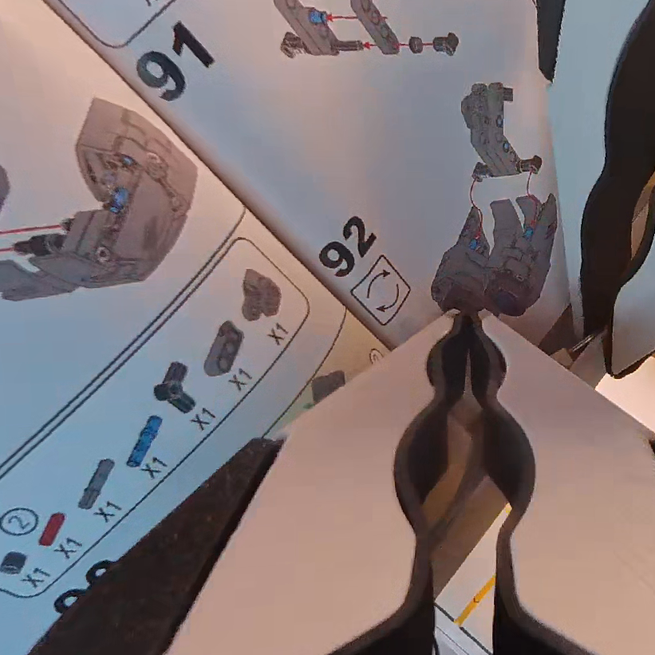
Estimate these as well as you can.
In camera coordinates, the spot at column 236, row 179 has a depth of 126 mm.
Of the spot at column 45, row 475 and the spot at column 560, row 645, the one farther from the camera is the spot at column 45, row 475.
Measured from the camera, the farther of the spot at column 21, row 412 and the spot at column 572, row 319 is the spot at column 572, row 319.
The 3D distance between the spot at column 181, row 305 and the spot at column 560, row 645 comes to 79 mm.
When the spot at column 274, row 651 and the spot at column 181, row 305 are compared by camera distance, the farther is the spot at column 181, row 305.
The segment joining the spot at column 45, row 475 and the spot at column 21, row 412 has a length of 11 mm.
